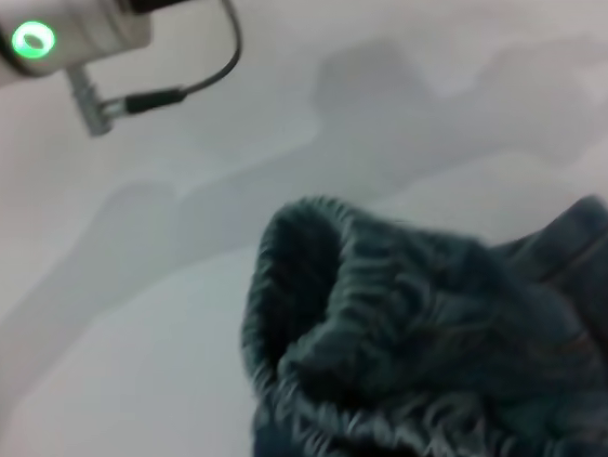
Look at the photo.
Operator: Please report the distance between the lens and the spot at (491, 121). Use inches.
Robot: ~14.1 in
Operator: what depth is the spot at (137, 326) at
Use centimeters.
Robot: ~36.8 cm
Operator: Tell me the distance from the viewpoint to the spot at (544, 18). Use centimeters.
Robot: ~38.4 cm
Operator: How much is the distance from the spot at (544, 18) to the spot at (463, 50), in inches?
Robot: ~1.9 in
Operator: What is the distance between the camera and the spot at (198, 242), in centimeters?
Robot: ~38.9 cm
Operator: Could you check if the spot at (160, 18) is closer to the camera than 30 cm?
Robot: No
